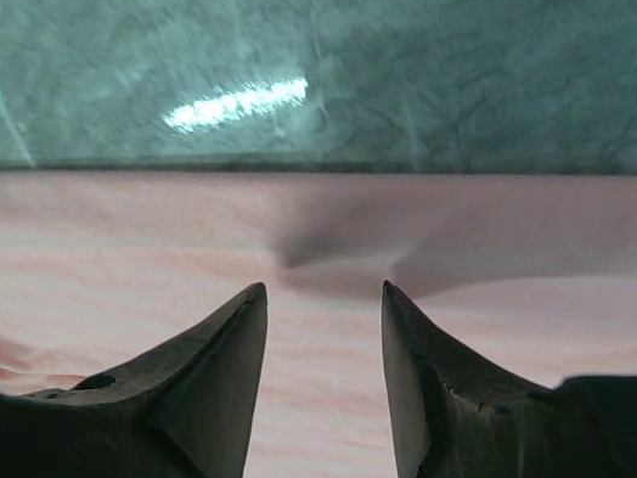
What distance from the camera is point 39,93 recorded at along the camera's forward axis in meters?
0.138

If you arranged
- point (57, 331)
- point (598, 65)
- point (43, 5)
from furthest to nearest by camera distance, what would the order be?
1. point (57, 331)
2. point (43, 5)
3. point (598, 65)

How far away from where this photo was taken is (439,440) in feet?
0.208

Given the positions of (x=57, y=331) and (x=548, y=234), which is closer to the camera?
(x=548, y=234)

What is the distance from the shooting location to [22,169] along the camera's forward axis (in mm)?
162

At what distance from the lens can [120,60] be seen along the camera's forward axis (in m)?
0.124

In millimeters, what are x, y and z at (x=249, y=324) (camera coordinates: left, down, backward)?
(17, 21, -121)

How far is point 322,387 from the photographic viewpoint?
21.3 cm

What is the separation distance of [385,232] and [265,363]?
0.096 metres

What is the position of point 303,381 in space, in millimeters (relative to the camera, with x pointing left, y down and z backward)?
(7, 63, -212)

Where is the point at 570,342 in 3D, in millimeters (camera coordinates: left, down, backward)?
(-84, 34, -155)

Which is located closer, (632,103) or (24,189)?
(632,103)

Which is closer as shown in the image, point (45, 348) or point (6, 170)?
point (6, 170)

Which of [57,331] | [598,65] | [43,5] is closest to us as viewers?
[598,65]

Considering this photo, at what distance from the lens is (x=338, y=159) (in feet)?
0.426

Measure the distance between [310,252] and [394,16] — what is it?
77mm

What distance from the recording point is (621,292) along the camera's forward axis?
13.5cm

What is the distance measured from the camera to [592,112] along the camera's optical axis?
0.344 feet

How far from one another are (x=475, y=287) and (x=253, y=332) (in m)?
0.070

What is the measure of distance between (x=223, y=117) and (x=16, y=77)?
0.061 metres

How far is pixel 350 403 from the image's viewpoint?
217 millimetres

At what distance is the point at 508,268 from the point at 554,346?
0.042 meters

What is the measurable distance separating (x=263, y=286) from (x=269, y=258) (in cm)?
1.3
